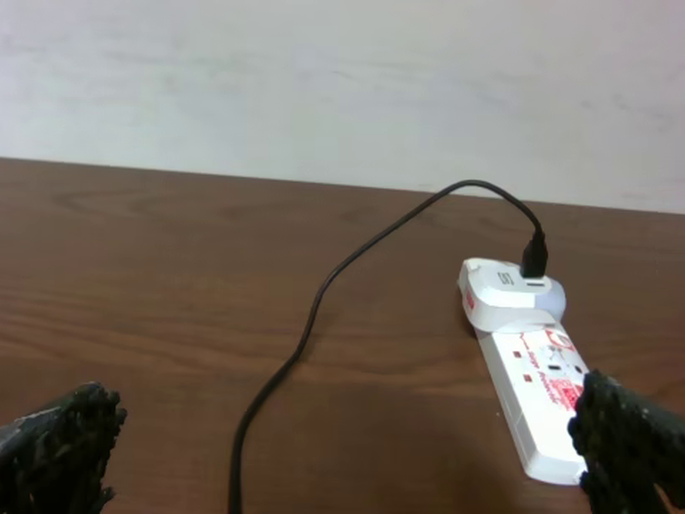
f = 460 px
What is the true 3D distance from the socket at <538, 386> to the pale wall at <311, 72>? Roughly is fine. Answer in a sentence.

The distance of the socket at <538, 386> from the pale wall at <311, 72> is about 42 cm.

depth of the socket at <538, 386>
Roughly is fine. Answer in a sentence.

Looking through the camera, the socket at <538, 386> is about 29 cm away.

Report the depth value at pixel <314, 79>. Roughly is fine. Answer in a sentence.

Measured from the camera, pixel <314, 79> is 55 cm away.

